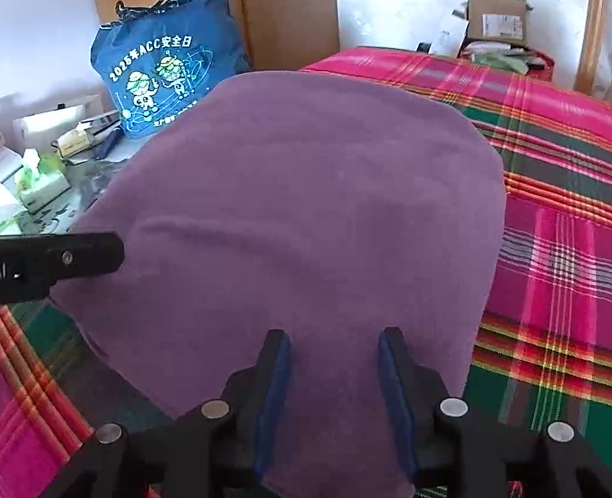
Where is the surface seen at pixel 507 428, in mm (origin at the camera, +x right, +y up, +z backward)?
(47, -43, -68)

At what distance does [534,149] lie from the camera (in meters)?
0.250

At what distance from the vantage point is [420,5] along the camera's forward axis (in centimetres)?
104.2

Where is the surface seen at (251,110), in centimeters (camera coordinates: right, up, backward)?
(-3.4, 8.4, -20.8)

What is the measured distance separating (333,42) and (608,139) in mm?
1259

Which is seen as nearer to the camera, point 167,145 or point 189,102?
point 167,145

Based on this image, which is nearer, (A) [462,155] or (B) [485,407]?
(B) [485,407]

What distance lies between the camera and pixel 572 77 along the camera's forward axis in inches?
35.13

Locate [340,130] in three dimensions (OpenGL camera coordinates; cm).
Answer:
(1.8, 6.4, -18.8)

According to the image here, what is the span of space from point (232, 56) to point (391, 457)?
2.367ft

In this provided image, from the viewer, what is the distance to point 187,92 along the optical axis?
0.613 meters

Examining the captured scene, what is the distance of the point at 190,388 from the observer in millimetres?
118

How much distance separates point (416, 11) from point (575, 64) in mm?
606

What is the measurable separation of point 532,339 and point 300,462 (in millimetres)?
116

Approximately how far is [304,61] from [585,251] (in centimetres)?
121.5

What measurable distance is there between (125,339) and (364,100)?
18.2 centimetres

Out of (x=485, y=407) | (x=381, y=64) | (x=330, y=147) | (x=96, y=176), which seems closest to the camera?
(x=485, y=407)

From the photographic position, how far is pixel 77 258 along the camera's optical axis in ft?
0.400

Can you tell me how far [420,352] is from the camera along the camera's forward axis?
117 mm

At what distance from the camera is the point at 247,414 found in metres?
0.081

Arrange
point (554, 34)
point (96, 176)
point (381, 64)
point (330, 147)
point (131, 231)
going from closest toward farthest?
point (131, 231) < point (330, 147) < point (381, 64) < point (96, 176) < point (554, 34)

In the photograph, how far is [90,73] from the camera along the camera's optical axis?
122.9 centimetres

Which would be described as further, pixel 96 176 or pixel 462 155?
pixel 96 176
